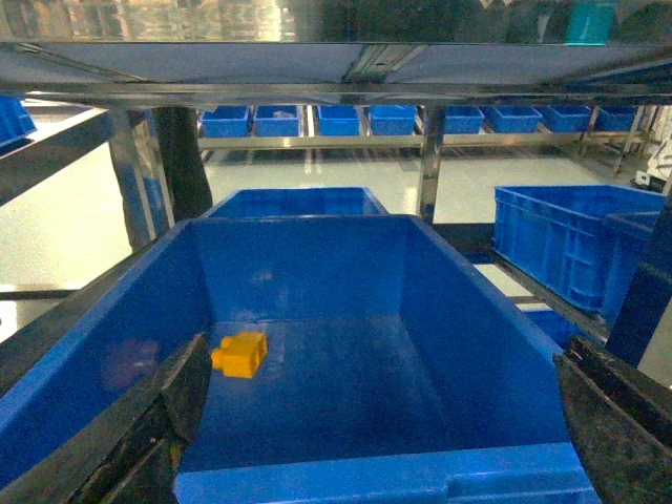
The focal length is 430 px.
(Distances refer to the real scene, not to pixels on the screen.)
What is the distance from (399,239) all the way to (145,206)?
67.4 cm

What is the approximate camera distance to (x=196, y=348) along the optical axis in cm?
9.7

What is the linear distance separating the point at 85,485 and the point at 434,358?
0.491 meters

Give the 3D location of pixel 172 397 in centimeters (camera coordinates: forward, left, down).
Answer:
(8.2, 3.3, 2.6)

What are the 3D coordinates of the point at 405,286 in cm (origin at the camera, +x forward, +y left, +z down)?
(65.5, -9.5, 3.7)

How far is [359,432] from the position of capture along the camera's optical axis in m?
0.454

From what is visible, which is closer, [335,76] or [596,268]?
[335,76]

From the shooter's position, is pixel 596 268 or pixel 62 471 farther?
pixel 596 268

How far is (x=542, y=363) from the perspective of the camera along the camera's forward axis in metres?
0.290

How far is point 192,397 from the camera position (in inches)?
3.60

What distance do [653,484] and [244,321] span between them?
2.104 ft

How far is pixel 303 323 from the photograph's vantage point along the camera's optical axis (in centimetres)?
66.5

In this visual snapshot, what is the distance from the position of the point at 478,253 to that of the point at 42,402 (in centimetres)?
104.3

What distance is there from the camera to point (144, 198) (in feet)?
3.289

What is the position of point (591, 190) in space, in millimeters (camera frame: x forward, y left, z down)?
(1083, -636, -184)

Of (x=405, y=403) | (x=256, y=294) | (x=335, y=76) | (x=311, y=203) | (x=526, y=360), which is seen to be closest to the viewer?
(x=526, y=360)

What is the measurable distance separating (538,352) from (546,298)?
2.077 ft

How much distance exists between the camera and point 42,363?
0.916 feet

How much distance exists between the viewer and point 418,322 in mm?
589

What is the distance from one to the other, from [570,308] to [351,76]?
0.618 m

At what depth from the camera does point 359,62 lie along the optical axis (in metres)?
0.312

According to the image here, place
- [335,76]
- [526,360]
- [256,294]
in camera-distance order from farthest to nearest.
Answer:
[256,294] > [335,76] > [526,360]

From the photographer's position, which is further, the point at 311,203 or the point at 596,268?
the point at 311,203
